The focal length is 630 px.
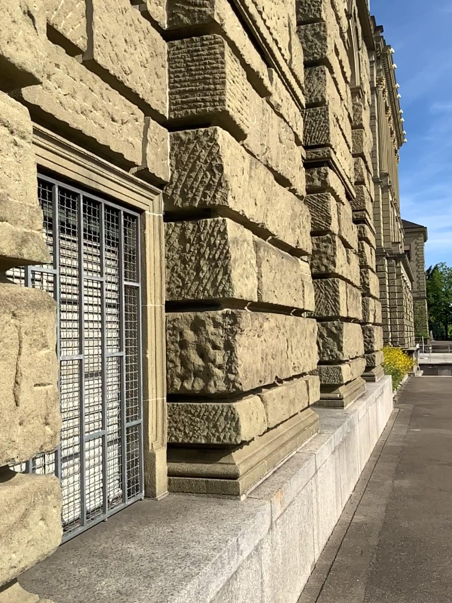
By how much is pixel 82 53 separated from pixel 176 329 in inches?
58.5

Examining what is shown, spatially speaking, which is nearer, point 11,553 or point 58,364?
point 11,553

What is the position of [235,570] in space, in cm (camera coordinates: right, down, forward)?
(4, 113, 264)

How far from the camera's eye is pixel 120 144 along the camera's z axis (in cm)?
305

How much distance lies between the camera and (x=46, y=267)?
279 centimetres

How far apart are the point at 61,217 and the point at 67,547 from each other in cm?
138

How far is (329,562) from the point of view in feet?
13.7

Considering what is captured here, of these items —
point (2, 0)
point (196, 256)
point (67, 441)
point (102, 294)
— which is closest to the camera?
point (2, 0)

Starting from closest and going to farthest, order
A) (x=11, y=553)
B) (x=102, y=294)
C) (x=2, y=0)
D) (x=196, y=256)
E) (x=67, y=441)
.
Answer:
(x=11, y=553) < (x=2, y=0) < (x=67, y=441) < (x=102, y=294) < (x=196, y=256)

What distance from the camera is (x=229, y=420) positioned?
335cm

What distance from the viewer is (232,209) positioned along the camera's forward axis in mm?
3603

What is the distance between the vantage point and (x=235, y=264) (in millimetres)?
3524

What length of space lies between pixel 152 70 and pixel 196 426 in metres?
1.91

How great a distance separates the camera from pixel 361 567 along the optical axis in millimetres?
4059

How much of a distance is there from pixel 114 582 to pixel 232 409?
131 cm

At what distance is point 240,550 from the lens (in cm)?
267

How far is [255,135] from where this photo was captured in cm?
415

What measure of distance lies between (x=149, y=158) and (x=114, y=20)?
69cm

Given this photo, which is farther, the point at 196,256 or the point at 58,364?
the point at 196,256

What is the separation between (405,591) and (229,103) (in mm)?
3035

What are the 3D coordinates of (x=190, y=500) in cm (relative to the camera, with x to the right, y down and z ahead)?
(-18, 100, 317)

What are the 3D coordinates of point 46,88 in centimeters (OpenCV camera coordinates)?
(-67, -80, 234)
